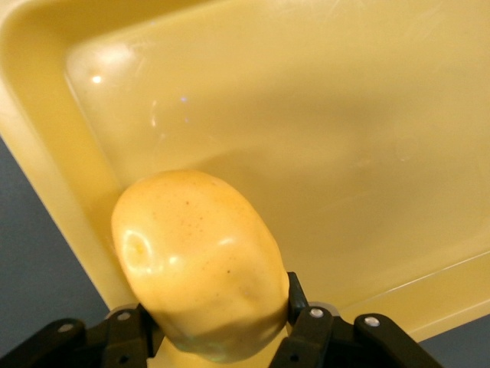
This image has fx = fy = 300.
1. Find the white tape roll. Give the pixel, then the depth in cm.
I can't spot any white tape roll.
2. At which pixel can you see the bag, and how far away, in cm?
I don't see the bag anywhere in the frame.
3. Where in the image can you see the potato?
195,261
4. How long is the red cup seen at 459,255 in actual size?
I don't see a red cup.
